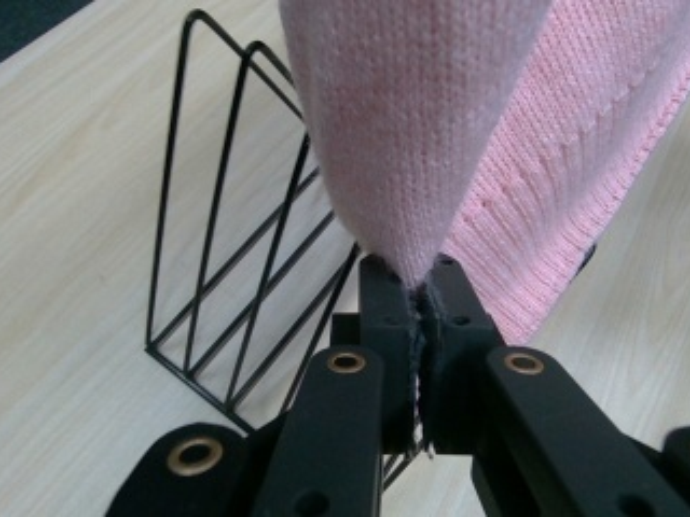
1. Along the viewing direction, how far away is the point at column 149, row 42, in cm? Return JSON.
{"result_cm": 40.7}
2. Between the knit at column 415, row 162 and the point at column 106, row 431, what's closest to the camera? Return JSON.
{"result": "knit at column 415, row 162"}
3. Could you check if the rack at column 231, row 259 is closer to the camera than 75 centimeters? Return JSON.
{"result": true}
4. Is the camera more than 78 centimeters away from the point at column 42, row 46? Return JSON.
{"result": false}
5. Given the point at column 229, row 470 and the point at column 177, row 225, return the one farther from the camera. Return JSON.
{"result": "point at column 177, row 225"}
